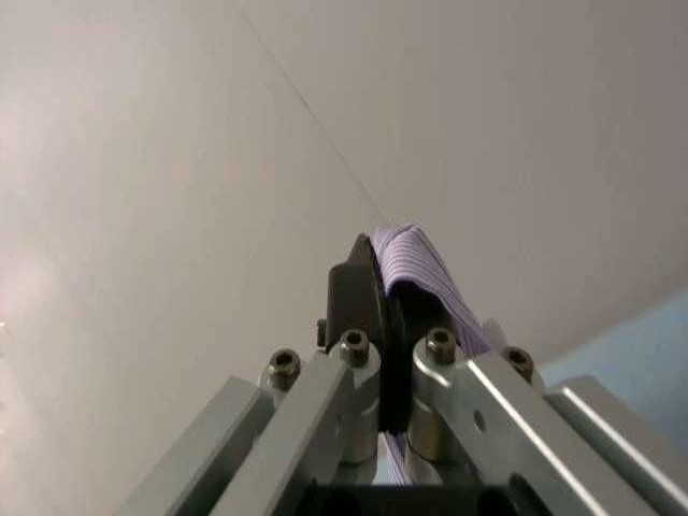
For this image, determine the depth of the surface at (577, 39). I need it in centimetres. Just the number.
43.5
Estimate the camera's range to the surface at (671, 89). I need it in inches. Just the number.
16.1
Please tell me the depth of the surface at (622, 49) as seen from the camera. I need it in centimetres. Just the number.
41.8
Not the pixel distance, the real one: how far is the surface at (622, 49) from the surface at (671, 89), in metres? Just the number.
0.064
